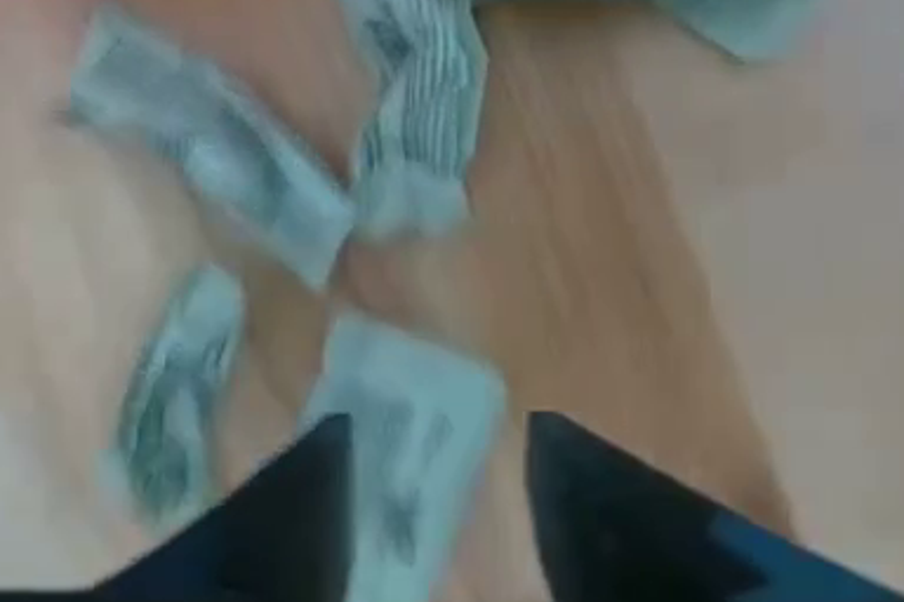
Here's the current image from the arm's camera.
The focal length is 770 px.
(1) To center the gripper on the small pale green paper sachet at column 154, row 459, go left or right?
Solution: left
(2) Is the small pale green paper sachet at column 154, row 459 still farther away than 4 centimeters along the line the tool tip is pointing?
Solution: no
